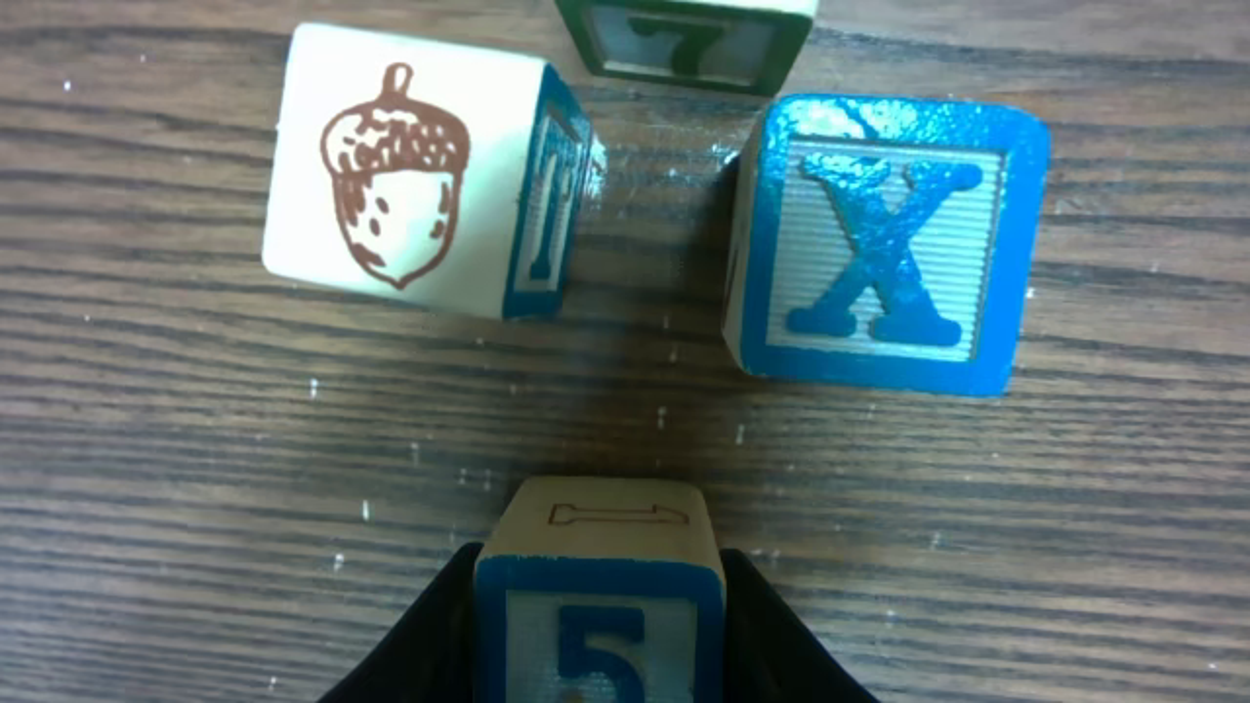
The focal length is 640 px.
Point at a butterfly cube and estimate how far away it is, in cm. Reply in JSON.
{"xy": [596, 577], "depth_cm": 7.4}
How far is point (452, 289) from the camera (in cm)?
7.3
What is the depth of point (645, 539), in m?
0.08
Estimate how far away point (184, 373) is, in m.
0.11
